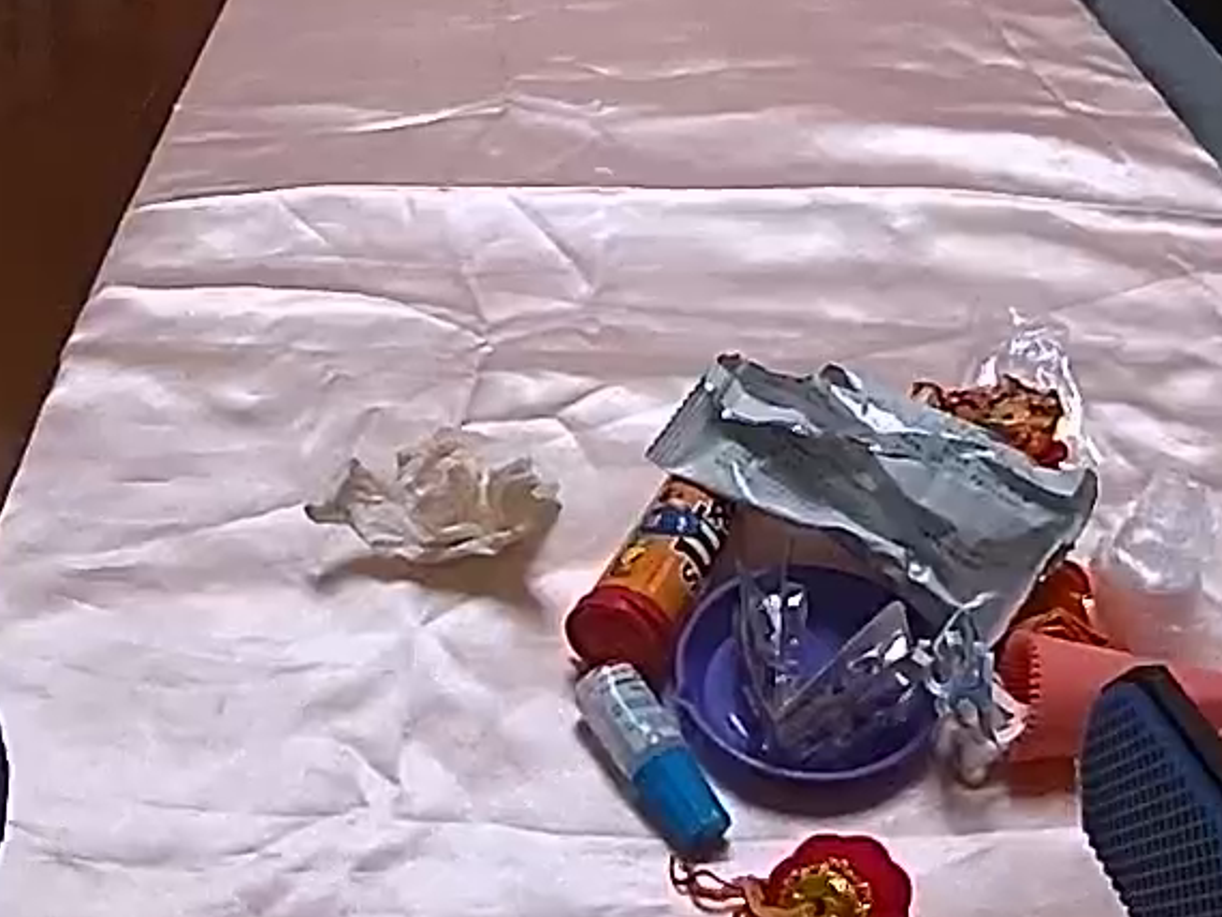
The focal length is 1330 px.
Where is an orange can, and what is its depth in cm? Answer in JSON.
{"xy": [647, 574], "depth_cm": 36.8}
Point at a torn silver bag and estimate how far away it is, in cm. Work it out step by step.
Position in the image: (873, 475)
Opposite edges: (670, 419), (1051, 560)
Span in pixels = √((1051 - 670)² + (560 - 419)²) = 406 px
Physical span ≈ 12.4 cm
Distance from the camera = focal length × physical span / span in pixels = 1330 × 12.4 / 406 = 40.6 cm
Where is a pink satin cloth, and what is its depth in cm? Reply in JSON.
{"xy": [550, 136], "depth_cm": 62.5}
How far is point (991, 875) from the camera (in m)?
0.315
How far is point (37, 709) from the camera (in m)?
0.359
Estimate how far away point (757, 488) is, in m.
0.392
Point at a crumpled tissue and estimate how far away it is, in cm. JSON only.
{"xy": [434, 501], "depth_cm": 39.7}
